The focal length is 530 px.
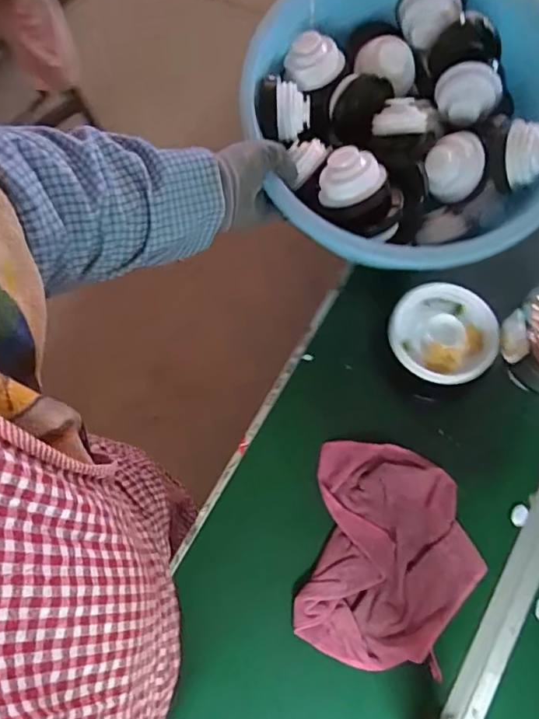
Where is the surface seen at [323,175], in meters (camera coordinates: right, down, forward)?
(0.058, -0.197, 0.591)

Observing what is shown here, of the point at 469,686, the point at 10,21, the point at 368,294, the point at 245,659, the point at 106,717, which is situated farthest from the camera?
the point at 10,21

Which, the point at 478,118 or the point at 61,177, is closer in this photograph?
the point at 61,177

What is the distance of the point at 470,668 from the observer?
564 millimetres

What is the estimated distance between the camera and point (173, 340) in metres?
1.617

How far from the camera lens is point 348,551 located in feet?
1.957

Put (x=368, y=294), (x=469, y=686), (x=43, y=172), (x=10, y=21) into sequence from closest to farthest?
(x=43, y=172), (x=469, y=686), (x=368, y=294), (x=10, y=21)

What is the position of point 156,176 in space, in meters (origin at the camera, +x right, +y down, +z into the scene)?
(-0.095, -0.153, 0.460)

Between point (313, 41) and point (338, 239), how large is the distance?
23.9 cm

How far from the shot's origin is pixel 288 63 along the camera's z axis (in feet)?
2.126

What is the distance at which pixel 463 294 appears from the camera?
0.684 metres

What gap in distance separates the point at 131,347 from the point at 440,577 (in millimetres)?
1211

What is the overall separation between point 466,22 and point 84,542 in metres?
0.682

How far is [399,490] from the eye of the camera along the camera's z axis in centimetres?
61.9

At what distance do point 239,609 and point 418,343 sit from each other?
0.398m

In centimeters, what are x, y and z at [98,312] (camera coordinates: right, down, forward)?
(-50.3, -13.6, 157.4)

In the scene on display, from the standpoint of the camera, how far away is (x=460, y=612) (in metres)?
0.596

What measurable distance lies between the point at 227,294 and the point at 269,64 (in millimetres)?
982

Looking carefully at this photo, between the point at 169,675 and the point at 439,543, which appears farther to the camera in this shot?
the point at 439,543

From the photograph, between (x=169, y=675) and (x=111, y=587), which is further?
(x=169, y=675)

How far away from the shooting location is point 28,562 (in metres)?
0.238

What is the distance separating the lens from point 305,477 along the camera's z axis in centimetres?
71.4

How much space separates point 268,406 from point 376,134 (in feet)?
1.112
